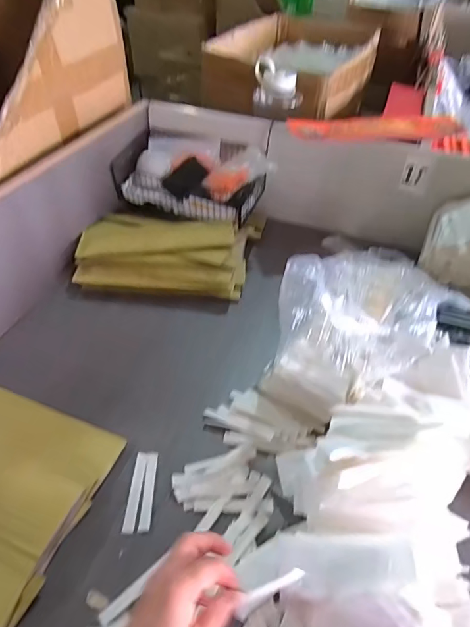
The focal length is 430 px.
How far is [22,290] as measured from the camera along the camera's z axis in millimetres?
680

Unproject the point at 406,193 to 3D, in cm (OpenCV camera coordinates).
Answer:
(32.2, -22.5, 79.8)

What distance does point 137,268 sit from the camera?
2.401 ft

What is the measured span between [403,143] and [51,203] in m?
0.617

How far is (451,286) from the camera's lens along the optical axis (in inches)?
30.27

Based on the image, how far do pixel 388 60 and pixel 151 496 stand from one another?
133.1 centimetres

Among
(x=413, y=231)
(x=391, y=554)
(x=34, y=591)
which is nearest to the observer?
(x=391, y=554)

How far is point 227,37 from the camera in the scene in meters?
1.062

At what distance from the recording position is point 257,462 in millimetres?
536

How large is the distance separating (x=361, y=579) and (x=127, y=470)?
0.292 m

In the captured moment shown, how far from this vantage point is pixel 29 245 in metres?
0.666

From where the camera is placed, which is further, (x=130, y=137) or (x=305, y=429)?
(x=130, y=137)

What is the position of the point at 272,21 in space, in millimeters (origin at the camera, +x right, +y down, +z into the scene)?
(110, -852, 1243)

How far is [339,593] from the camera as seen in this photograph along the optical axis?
0.358 meters

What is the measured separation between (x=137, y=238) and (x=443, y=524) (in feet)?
2.116

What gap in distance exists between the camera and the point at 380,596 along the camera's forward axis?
328 millimetres

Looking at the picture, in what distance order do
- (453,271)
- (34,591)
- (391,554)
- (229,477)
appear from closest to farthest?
(391,554), (34,591), (229,477), (453,271)

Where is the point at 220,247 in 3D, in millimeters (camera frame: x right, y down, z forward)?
(-24, -114, 730)

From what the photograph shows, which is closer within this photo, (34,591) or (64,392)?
(34,591)

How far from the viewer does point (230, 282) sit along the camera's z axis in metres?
0.727

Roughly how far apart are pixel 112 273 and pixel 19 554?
0.432 metres

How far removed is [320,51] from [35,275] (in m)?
1.038
